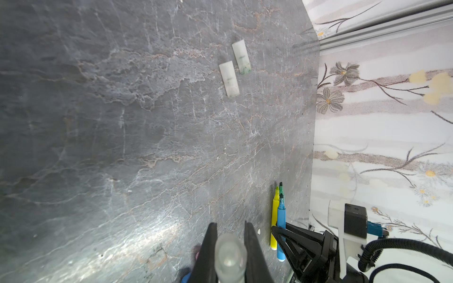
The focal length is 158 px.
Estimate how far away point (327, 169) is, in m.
0.665
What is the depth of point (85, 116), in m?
0.094
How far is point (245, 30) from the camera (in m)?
0.215
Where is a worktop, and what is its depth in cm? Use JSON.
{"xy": [122, 147], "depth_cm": 11.1}
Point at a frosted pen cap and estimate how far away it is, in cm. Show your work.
Position in the image: (230, 257)
Edges: (215, 258), (246, 258)
Span in pixels = 246 − 215 = 31 px
True span ≈ 1.3 cm
Distance = focal length × true span ÷ span in pixels = 158 × 1.3 ÷ 31 = 6.6 cm
